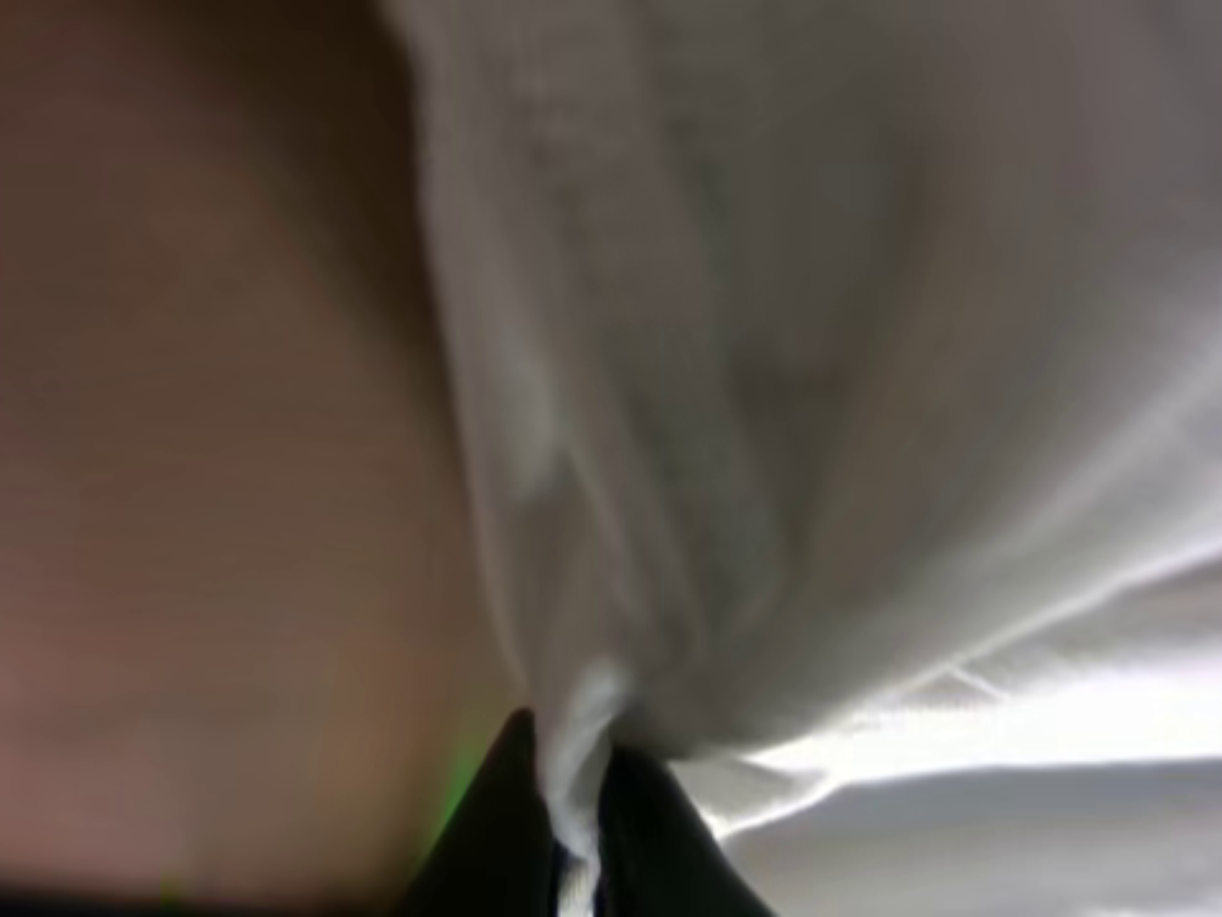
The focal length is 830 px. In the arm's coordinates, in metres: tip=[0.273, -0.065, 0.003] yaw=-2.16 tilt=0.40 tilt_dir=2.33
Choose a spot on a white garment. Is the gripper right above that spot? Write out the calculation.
White garment: at (910, 266)
Spot straight below the gripper: (576, 653)
Gap right in the image ≈ 0.027 m
Gap up in the image ≈ 0.052 m
Image right, in the arm's axes = (cos(yaw), sin(yaw)) = (cos(-2.16), sin(-2.16)) = (-0.556, -0.831)
Image up, in the arm's axes = (-sin(yaw), cos(yaw)) = (0.831, -0.556)
Move = gap right × image right + gap up × image up = 0.027 × (-0.556, -0.831) + 0.052 × (0.831, -0.556) = (0.028, -0.051) m
Target = tip + move = (0.273, -0.065) + (0.028, -0.051) = (0.301, -0.116) m
Distance to move = √(0.028² + (-0.051)²) = 0.058 m
Lined up (within 0.02 m)? 0.058 ≥ 0.02, so no
